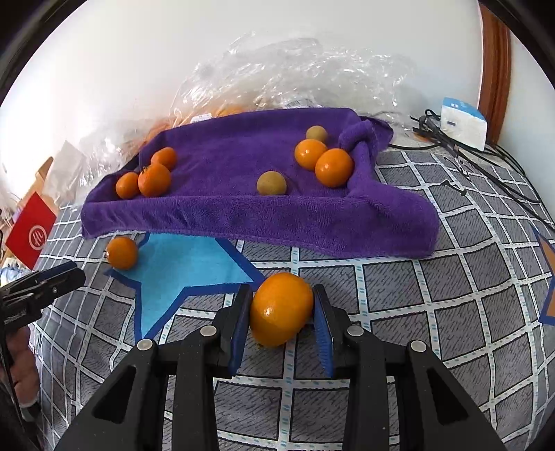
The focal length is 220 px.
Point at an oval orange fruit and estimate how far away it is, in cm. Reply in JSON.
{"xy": [282, 304], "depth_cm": 9.8}
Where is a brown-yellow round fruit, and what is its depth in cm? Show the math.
Pixel: (270, 184)
Endpoints: (257, 183), (286, 183)
Apparent size = 286 − 257 = 29 px
Real size ≈ 2.5 cm
Depth = focal length × real size ÷ apparent size = 220 × 2.5 ÷ 29 = 19.0 cm
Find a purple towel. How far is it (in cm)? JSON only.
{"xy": [367, 218], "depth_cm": 12.4}
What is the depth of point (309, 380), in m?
0.093
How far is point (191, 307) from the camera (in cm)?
13.3
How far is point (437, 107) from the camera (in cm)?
31.5
